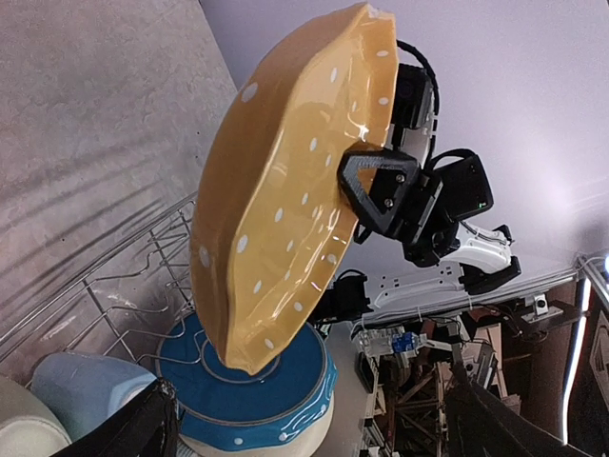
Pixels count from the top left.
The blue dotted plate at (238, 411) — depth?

26 centimetres.

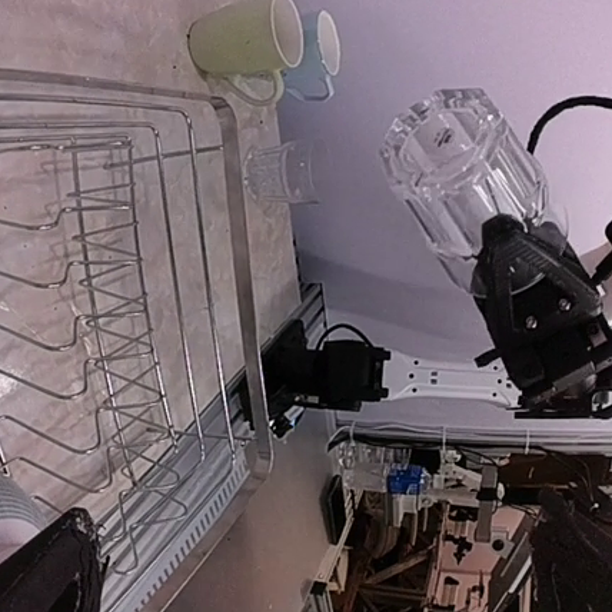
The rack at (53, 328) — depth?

33 centimetres.

